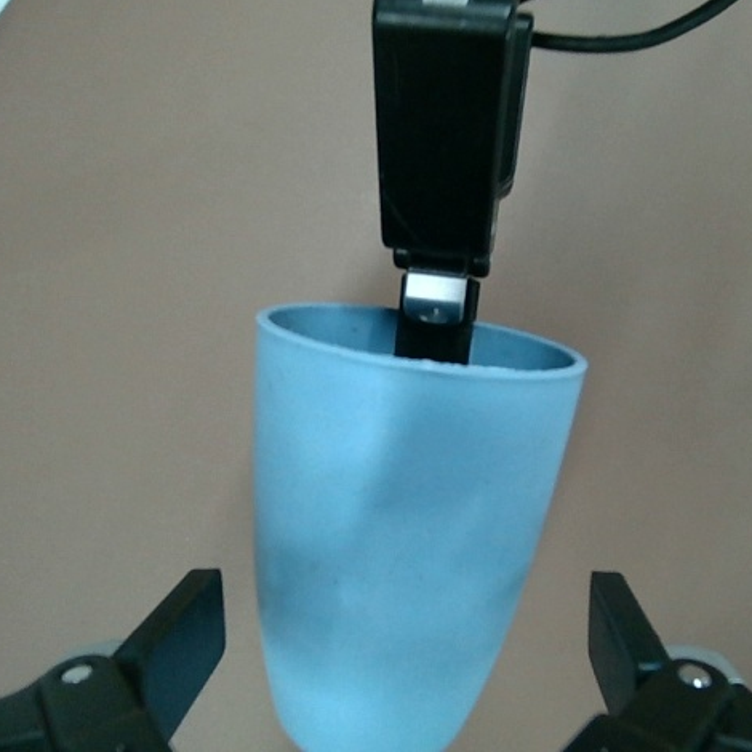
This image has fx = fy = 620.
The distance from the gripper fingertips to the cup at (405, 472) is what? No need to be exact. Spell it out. Forty-three millimetres
